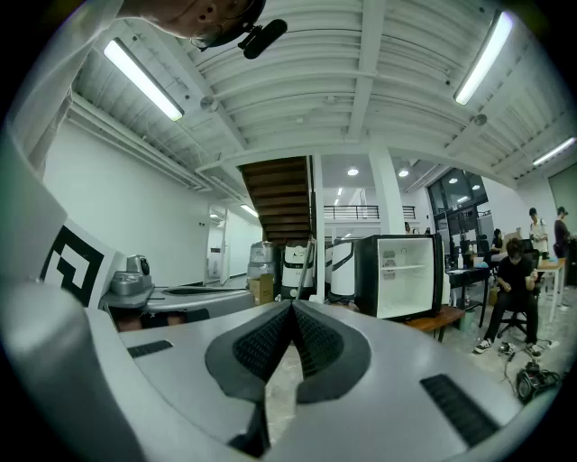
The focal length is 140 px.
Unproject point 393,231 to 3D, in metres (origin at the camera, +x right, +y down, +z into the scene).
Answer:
(1.455, -0.034, 1.642)

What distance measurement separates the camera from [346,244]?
2.210 metres

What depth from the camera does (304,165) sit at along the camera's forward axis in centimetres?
278.8

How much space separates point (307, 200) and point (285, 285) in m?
2.148

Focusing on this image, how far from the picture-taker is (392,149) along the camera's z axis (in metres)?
1.984

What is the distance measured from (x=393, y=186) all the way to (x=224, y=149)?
3329 mm

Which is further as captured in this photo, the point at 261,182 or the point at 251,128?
the point at 261,182

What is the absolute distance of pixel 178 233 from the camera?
297.8cm

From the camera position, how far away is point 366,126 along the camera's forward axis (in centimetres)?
193.6

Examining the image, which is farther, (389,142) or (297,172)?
(297,172)

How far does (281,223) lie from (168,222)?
3.132m

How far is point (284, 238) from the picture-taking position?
449.0cm

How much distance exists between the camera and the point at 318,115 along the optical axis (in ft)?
6.040

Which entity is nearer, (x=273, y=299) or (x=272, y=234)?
(x=273, y=299)

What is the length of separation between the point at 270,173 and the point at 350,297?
3133mm

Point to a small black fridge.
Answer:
(402, 275)

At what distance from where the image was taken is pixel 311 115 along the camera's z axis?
6.123ft

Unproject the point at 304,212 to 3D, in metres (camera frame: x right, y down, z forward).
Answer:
(0.405, -0.595, 3.751)
